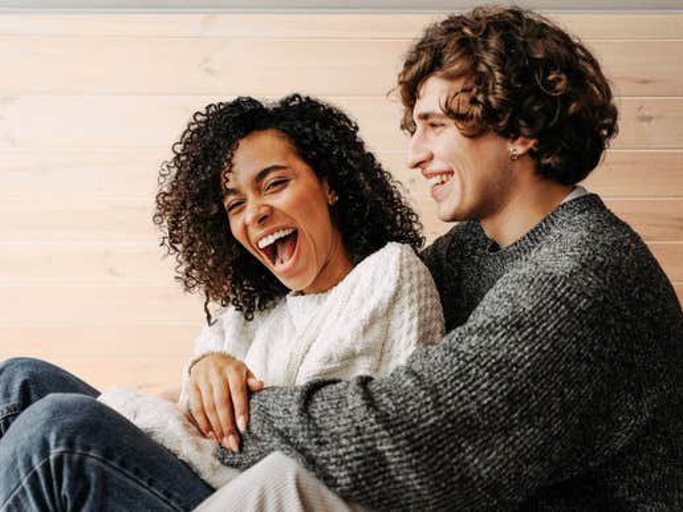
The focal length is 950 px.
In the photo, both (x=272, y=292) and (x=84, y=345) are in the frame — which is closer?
(x=272, y=292)

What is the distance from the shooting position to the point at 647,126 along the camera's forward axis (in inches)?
103

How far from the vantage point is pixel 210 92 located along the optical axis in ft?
8.53

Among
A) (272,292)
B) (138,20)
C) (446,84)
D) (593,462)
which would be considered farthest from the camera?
(138,20)

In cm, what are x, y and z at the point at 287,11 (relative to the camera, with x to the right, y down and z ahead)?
(-17, -78, 301)

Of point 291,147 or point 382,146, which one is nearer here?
point 291,147

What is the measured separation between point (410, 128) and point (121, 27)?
3.83 ft

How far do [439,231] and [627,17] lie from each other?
0.78 metres

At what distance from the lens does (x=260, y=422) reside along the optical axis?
121 centimetres

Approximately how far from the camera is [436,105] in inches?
59.1

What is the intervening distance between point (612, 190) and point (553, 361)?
165cm

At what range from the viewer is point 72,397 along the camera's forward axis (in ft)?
4.08

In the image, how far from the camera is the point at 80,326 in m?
2.60

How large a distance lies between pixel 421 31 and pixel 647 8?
0.88m

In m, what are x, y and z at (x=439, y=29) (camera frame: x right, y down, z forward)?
(0.16, -0.37, 1.55)

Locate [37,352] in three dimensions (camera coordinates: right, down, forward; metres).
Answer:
(-0.83, 0.26, 2.58)

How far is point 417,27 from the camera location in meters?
2.63

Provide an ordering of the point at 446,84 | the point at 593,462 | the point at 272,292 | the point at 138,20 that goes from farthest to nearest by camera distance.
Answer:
the point at 138,20 → the point at 272,292 → the point at 446,84 → the point at 593,462

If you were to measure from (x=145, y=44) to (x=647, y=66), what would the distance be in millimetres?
1380

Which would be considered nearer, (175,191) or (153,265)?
(175,191)

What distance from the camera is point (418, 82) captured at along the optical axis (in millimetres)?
1589

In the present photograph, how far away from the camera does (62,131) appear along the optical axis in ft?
8.47

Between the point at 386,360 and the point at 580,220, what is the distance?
0.34 meters
